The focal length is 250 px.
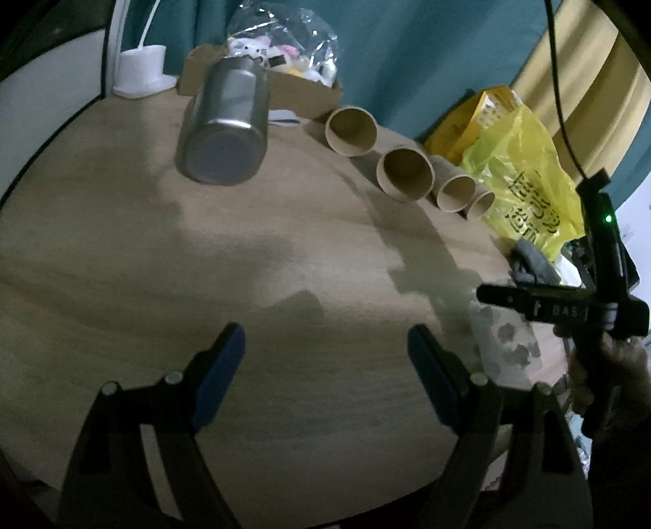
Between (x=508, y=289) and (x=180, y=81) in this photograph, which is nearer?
(x=508, y=289)

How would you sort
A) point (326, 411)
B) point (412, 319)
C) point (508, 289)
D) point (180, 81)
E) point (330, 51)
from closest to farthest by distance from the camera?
1. point (326, 411)
2. point (508, 289)
3. point (412, 319)
4. point (180, 81)
5. point (330, 51)

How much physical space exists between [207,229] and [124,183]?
0.10 metres

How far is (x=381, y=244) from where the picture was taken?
24.3 centimetres

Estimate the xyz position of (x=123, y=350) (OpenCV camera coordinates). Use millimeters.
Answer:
(-116, 49, 102)

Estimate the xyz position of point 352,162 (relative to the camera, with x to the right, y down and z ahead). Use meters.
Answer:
(0.039, -0.138, 0.319)

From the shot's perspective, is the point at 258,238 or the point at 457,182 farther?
the point at 457,182

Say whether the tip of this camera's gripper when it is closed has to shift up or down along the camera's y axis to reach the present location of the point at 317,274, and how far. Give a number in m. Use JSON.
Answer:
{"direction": "up", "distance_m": 0.027}

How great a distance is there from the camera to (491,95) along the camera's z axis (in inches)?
13.48

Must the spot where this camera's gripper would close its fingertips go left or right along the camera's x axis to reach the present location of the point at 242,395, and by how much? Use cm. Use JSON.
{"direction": "left", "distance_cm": 4.6}

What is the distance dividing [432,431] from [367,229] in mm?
196

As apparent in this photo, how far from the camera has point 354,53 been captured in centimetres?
36.2

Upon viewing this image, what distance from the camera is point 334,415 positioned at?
0.440ft

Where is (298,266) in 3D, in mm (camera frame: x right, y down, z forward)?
(-20, 1, 188)

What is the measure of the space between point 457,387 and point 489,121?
0.57 m

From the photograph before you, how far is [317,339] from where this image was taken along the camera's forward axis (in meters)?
0.16

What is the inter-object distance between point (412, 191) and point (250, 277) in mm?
239

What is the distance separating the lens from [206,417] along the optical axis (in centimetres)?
6.6

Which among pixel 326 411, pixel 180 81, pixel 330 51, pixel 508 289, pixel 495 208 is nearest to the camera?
pixel 326 411

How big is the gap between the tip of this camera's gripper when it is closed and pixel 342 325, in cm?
4.6

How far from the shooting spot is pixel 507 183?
0.38 m

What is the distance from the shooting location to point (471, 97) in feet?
1.23

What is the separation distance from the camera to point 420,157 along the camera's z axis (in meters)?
0.28

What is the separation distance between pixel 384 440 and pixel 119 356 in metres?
0.17

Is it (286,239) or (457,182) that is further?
(457,182)

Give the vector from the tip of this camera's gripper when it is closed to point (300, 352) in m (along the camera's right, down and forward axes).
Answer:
(-0.015, 0.021, 0.020)

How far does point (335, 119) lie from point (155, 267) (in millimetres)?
295
